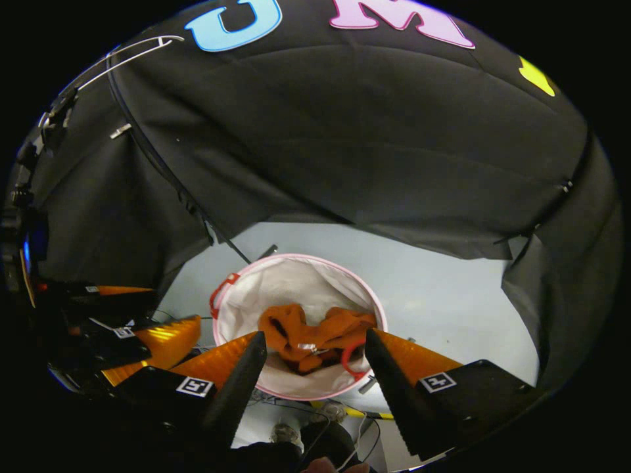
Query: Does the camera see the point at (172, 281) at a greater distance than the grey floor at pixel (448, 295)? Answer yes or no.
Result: Yes.
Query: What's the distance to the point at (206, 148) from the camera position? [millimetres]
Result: 690 mm.
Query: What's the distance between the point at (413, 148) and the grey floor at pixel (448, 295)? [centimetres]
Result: 71.7 cm.
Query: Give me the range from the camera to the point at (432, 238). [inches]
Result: 35.7 in.
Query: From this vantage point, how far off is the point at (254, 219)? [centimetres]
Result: 111.6 cm.
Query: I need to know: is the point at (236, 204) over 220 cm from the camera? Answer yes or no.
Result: No.
